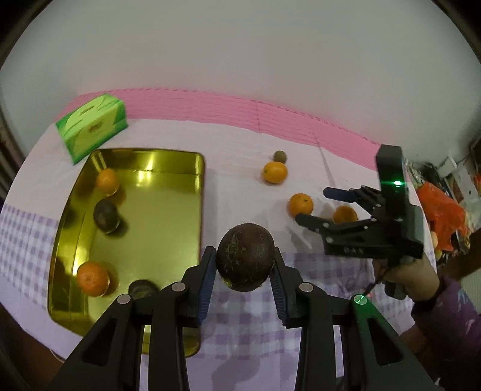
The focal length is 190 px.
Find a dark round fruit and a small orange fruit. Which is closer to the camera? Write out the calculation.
Dark round fruit: pixel (244, 260), depth ≈ 9.7 cm
Small orange fruit: pixel (274, 171), depth ≈ 27.8 cm
Compare the depths: 9.7 < 27.8
Closer: dark round fruit
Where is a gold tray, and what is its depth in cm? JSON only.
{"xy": [156, 242], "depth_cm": 20.7}
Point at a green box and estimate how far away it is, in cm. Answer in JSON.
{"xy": [101, 128], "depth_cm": 23.7}
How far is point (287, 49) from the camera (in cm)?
31.1
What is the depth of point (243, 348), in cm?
16.3
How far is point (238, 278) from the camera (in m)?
0.097
